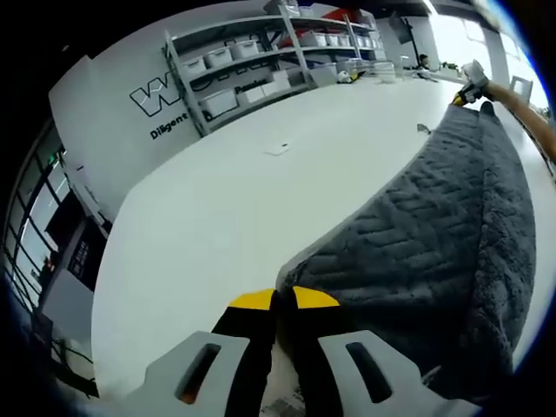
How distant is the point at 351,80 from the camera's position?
0.890 metres

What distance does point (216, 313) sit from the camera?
0.125 meters

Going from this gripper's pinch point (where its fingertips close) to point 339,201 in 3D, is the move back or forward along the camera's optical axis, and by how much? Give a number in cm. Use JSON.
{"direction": "forward", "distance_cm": 5.3}

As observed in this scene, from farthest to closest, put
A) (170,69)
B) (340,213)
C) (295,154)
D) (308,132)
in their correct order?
1. (170,69)
2. (308,132)
3. (295,154)
4. (340,213)

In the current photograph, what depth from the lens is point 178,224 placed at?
246 mm

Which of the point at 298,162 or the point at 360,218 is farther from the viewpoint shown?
the point at 298,162

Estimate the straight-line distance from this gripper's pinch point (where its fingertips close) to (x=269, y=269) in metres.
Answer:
0.021

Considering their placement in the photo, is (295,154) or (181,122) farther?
(181,122)

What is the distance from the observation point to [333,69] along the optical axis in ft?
7.047

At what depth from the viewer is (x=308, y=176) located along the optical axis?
0.228m

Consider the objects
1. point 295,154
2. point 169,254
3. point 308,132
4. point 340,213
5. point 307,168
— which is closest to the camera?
point 340,213

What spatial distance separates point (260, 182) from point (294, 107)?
50.7 cm

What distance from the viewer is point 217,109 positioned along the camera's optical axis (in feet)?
5.982

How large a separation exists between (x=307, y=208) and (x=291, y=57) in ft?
10.548

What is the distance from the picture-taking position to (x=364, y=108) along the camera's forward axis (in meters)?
0.408

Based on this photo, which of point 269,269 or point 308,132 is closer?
point 269,269

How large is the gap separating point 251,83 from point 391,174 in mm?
2767

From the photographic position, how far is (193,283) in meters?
0.155

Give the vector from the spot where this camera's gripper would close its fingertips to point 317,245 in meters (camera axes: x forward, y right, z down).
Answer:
(0.005, 0.028, -0.024)

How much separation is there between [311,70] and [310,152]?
2342 mm

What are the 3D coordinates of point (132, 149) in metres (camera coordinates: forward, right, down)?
(1.631, -1.837, -0.719)

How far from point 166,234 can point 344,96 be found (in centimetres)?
71.6

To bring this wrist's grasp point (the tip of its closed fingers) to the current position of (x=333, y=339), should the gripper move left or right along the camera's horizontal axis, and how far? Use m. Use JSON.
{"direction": "right", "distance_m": 0.023}

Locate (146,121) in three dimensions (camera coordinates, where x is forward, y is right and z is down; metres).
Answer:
(1.632, -1.672, -1.076)

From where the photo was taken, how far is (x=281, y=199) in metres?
0.211

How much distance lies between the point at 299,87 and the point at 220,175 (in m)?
2.290

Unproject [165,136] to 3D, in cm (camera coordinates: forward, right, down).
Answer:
(187.2, -147.0, -90.4)
